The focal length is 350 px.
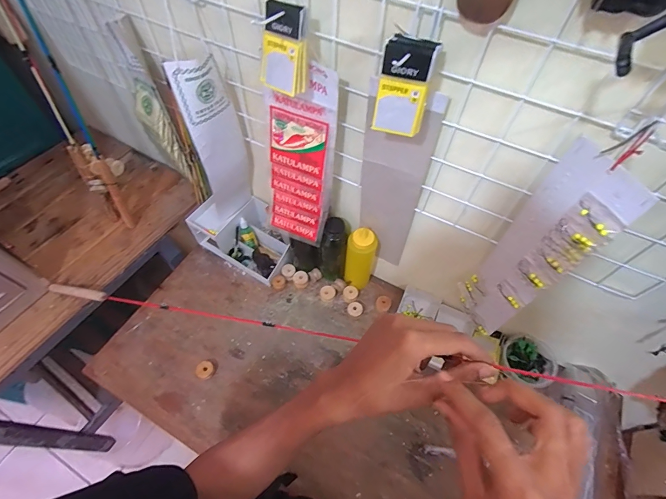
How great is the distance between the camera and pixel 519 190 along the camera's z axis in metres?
0.463

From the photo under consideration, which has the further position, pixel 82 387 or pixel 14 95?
pixel 82 387

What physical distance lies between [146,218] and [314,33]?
1.914ft

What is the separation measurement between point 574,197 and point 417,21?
0.264 meters

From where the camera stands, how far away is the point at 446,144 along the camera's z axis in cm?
47.6

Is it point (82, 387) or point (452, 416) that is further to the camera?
point (82, 387)

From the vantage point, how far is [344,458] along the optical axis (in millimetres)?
636

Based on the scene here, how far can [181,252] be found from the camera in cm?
93.5

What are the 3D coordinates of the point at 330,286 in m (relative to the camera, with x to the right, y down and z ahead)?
(-0.005, 0.086, 0.801)

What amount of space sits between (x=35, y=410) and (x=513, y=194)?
1666 millimetres

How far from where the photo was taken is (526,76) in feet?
1.192

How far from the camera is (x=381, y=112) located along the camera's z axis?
0.407 metres

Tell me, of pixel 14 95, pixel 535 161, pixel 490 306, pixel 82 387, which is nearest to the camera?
pixel 535 161

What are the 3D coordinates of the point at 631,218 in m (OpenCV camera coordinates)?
(0.301, -0.031, 0.349)

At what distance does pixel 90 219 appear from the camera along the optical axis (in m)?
0.792

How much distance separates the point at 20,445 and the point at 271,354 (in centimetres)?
57.2

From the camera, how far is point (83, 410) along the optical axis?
0.991 meters

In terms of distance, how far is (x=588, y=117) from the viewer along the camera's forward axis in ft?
1.182

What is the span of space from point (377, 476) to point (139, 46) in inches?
34.53

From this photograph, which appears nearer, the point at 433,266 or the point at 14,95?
the point at 433,266

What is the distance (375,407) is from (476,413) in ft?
0.285

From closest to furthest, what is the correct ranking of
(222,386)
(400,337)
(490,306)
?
1. (400,337)
2. (490,306)
3. (222,386)

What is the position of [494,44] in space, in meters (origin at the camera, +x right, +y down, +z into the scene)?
(0.169, -0.214, 0.361)
